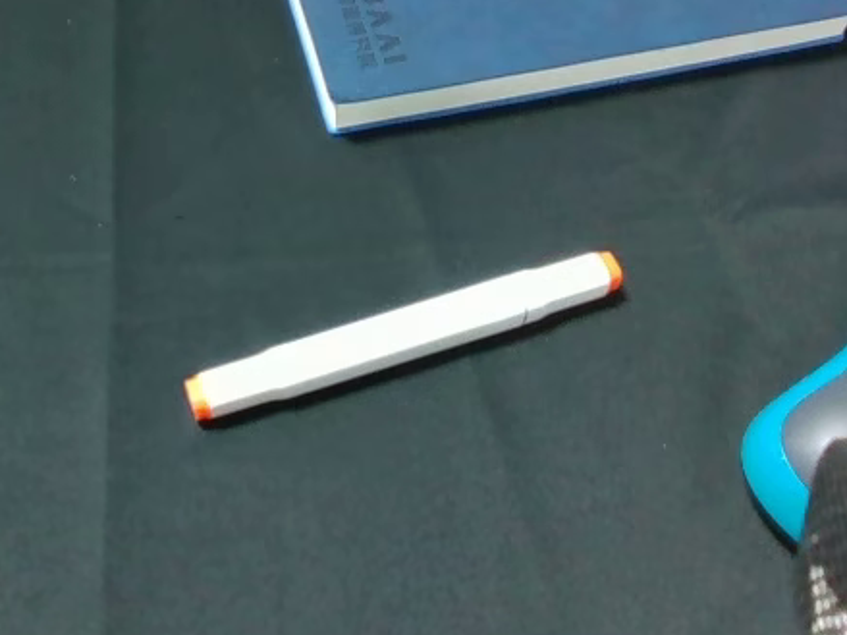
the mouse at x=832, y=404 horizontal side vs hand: Right
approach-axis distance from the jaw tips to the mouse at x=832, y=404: 19 cm
